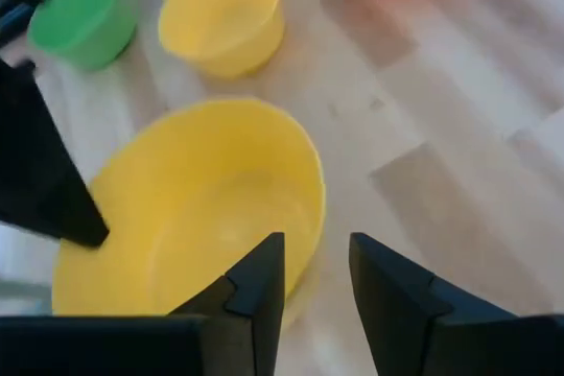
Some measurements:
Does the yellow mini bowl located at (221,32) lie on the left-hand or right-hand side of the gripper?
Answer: left
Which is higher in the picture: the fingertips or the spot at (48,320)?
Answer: the fingertips
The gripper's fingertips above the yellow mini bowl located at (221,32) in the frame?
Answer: no
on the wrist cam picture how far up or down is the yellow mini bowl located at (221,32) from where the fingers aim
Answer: up 9.0 cm
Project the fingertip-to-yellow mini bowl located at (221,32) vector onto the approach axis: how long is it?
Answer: 28.1 cm
